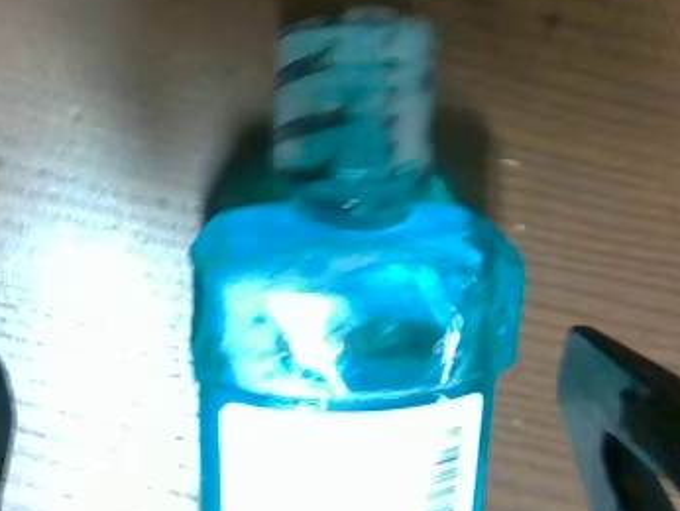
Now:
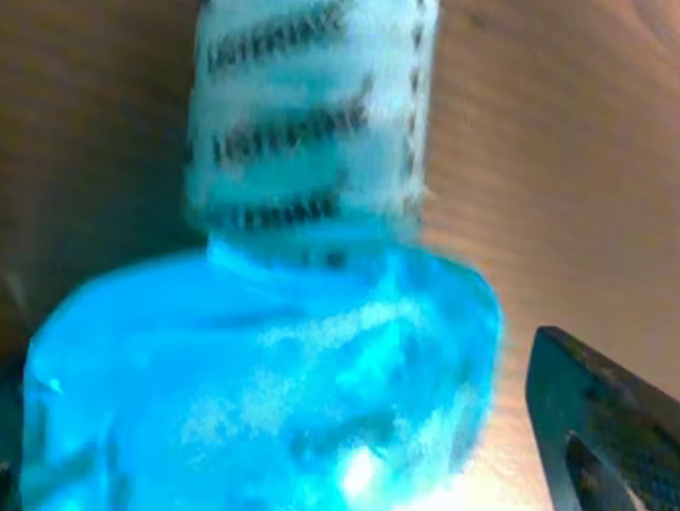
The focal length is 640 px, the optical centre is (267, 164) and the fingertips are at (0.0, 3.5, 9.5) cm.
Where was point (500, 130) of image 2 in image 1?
[587, 110]
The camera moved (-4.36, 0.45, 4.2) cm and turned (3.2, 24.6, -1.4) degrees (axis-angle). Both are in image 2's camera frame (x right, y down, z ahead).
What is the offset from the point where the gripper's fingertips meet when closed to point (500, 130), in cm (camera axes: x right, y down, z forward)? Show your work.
Same point in image 1: (587, 110)
Lens distortion: small
Corrected for the turn = (587, 110) rotated by (-3.2, -24.6, 1.4) degrees = (289, 154)
Parallax in x = 289 − 500 = -211 px
Pixels from centre = 289 − 267 = 22 px
Depth = (focal length × move right − pixels from centre × move ahead) ÷ parallax = (640 × (-4.36) − 22 × 4.2) ÷ (-211) = (-2790.4 − 92.4) ÷ (-211) = -2882.8 ÷ (-211) = 13.7 cm
Right of the camera = (x − centre x) × depth ÷ focal length = (500 − 267) × 13.7 ÷ 640 = 5.0 cm
Down from the camera = (y − centre y) × depth ÷ focal length = (130 − 164) × 13.7 ÷ 640 = -0.7 cm
From the fingertips = (right, down, depth) − fingertips = (5.0, -0.7, 13.7) − (0.0, 3.5, 9.5) = (5.0, -4.2, 4.2) cm
Between the fingers? no
